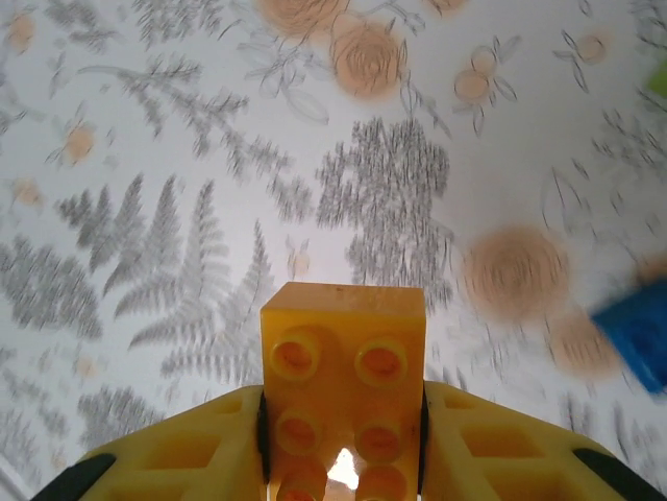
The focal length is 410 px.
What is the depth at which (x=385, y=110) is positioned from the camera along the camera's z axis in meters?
0.166

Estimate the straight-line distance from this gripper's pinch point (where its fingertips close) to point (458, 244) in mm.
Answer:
100

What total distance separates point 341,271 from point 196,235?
72mm

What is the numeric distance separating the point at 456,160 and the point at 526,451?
12.0 centimetres

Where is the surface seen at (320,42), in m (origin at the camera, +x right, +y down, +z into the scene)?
(-0.007, -0.085, 0.166)

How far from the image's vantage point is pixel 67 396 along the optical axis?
9.21 inches

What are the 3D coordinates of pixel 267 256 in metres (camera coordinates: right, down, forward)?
(-0.032, 0.003, 0.190)

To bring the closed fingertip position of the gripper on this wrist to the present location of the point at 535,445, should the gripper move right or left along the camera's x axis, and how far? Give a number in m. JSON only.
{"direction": "right", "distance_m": 0.031}

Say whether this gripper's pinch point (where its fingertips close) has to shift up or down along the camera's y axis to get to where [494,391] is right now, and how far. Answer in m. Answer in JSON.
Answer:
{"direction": "down", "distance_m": 0.027}

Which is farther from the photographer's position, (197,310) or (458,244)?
(197,310)

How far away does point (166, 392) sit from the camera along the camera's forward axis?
0.218m

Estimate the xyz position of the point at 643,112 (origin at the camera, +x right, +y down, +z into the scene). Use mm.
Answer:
(113, -50, 147)

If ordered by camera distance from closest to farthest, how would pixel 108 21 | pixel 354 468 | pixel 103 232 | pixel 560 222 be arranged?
pixel 354 468 → pixel 560 222 → pixel 108 21 → pixel 103 232

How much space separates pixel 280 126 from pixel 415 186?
0.063 m

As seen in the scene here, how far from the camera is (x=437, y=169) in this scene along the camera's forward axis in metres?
0.167

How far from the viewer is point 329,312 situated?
0.077 meters

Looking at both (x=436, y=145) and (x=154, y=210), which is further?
(x=154, y=210)

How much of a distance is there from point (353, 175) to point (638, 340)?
12.4 centimetres

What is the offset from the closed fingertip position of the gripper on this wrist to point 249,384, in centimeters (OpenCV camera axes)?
(-4.5, 3.2, 11.3)

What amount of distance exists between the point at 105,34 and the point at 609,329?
24.7 cm

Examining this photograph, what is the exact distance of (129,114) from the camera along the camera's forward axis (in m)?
0.190

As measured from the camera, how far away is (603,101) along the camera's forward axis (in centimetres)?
14.9

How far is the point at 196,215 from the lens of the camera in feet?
0.635

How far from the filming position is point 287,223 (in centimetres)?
18.5

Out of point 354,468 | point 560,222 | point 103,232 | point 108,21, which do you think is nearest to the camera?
point 354,468

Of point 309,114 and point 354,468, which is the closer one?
point 354,468

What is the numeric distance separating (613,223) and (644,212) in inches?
0.44
